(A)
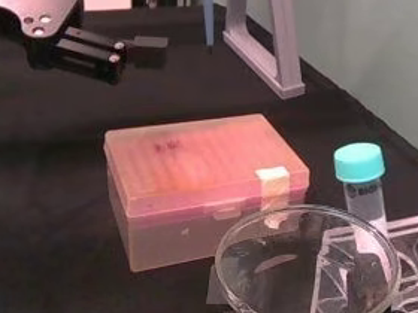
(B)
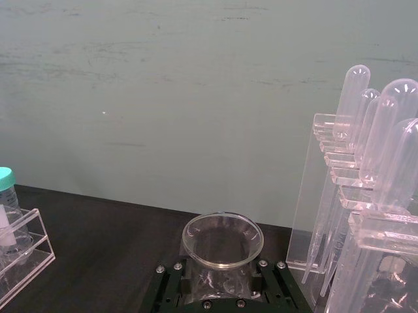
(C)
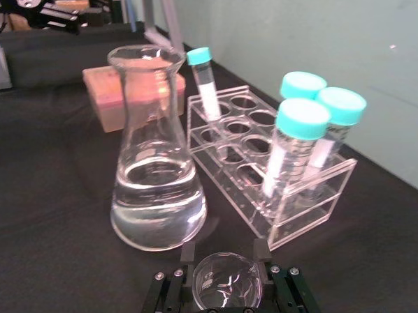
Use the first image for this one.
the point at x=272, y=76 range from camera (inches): 23.5
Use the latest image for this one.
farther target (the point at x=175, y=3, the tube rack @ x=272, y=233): point at x=175, y=3
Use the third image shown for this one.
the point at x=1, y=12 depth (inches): 11.6
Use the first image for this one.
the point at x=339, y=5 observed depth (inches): 40.4
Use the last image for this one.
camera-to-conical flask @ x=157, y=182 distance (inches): 7.9
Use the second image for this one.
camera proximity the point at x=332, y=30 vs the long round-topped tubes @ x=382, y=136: long round-topped tubes @ x=382, y=136
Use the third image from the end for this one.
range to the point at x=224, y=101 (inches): 22.1
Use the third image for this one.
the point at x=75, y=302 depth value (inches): 7.6
